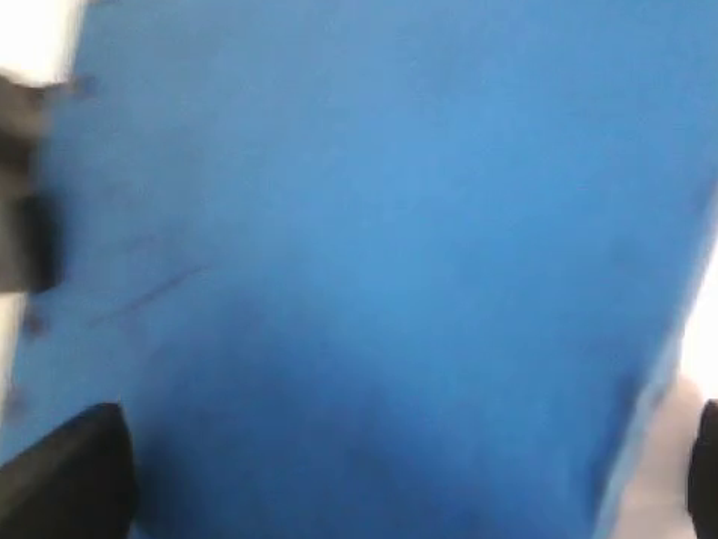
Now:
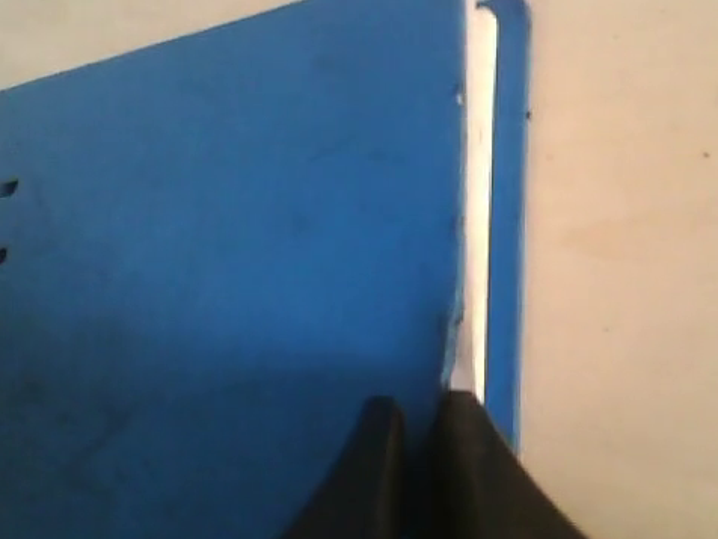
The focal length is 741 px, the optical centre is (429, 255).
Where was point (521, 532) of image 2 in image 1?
on the gripper
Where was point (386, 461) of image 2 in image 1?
on the gripper
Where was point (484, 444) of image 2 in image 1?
on the gripper
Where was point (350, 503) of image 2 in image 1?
on the gripper
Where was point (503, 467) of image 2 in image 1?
on the gripper
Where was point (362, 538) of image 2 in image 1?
on the gripper
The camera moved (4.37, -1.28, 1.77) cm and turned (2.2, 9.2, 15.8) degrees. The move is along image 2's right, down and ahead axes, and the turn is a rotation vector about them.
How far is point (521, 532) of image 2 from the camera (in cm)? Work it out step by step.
Match in image 1: it moves with the camera, so can't triangulate
Depth ≈ 7.9 cm
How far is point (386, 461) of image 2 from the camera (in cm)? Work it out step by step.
Match in image 1: it moves with the camera, so can't triangulate
Depth ≈ 9.6 cm
